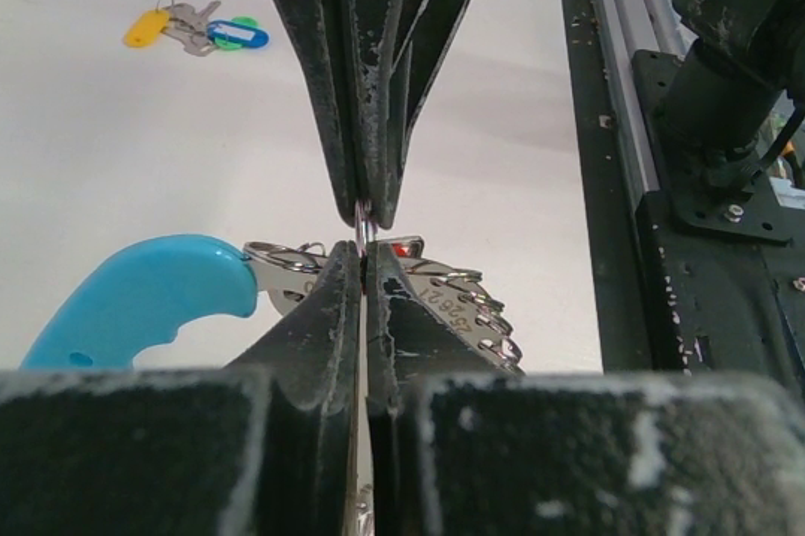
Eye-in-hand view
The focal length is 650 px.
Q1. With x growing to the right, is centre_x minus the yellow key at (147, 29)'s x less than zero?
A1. no

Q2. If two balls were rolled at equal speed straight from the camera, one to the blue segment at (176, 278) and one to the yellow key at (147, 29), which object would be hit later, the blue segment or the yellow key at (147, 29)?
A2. the yellow key

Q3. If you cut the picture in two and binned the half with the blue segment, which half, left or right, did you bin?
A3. left

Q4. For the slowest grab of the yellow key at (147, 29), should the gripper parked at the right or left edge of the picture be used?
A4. right

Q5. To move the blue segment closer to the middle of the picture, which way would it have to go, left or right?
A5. right

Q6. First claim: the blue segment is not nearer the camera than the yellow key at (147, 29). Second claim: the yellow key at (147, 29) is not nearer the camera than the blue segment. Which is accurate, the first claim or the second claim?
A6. the second claim

